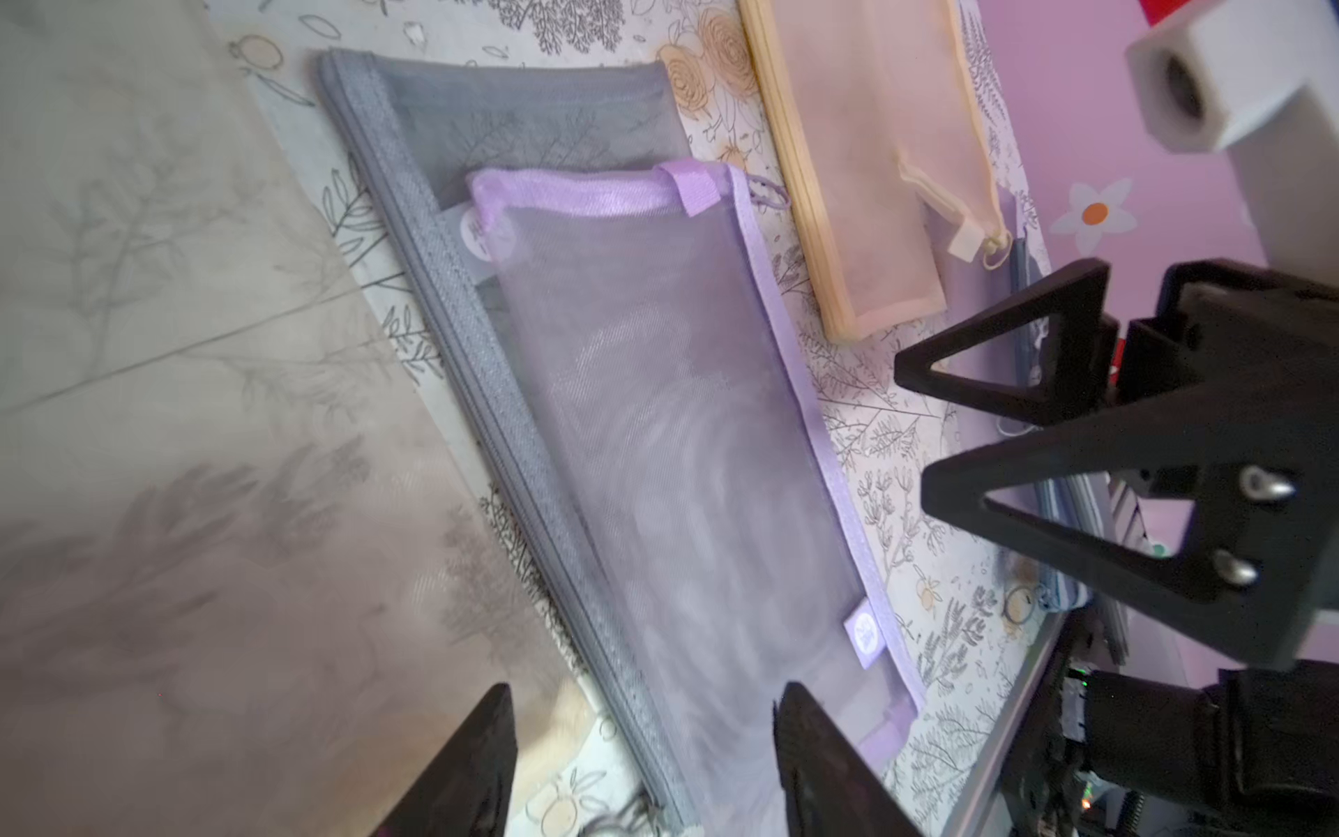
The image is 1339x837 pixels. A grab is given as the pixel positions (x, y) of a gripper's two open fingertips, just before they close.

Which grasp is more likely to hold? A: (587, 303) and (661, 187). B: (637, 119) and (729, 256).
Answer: B

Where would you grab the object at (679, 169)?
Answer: [[645, 246], [703, 144]]

